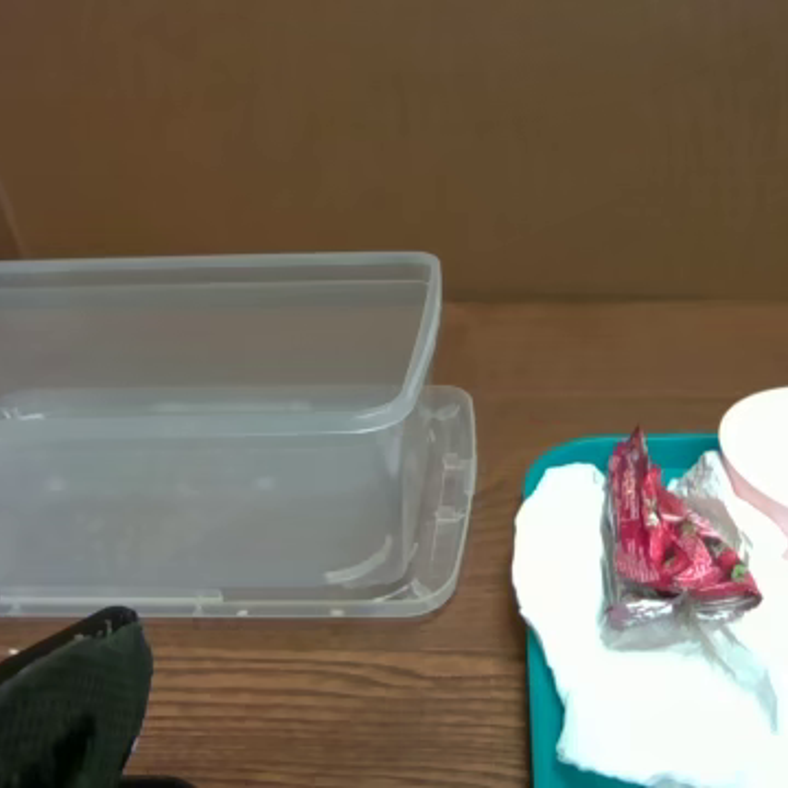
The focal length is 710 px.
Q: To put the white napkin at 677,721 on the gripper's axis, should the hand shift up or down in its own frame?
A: Down
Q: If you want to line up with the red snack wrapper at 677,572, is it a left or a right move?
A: Right
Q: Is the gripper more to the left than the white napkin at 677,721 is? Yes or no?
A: Yes
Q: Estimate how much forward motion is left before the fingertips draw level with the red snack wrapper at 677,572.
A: ~16.4cm
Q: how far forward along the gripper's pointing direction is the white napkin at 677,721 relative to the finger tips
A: ~10.4cm
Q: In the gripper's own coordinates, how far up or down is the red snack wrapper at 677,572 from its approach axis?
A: Down 12.4cm
